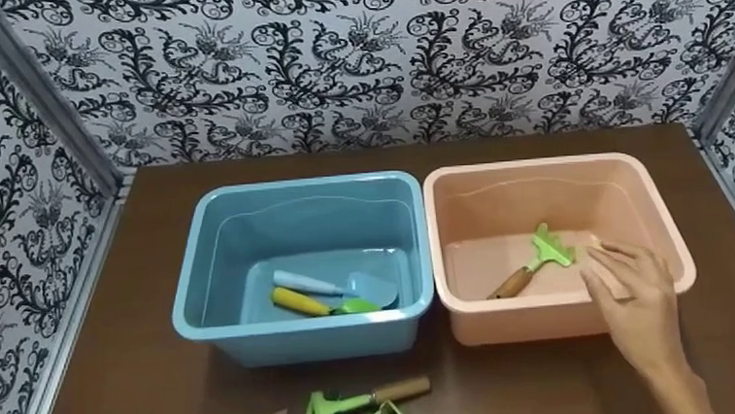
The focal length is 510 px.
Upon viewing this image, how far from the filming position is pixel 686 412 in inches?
17.71

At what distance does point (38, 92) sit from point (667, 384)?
972mm

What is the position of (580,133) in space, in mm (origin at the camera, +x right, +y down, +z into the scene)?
(430, -147, 989)

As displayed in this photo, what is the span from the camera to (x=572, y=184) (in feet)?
2.526

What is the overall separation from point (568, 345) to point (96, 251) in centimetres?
84.5

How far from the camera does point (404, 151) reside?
100.3cm

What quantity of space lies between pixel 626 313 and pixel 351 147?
0.632 meters

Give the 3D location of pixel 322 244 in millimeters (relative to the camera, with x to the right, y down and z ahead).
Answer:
(-72, 60, 845)

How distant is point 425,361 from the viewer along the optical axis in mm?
749

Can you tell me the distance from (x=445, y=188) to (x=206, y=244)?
35.6 cm

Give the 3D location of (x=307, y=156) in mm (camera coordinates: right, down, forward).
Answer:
(-119, -100, 1017)

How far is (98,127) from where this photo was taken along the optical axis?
95.8cm

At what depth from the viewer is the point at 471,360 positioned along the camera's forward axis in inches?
29.19

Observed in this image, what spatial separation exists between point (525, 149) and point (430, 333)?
1.416 ft

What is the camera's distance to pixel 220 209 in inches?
29.55

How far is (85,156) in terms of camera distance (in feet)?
3.231

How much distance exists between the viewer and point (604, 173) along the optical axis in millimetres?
746
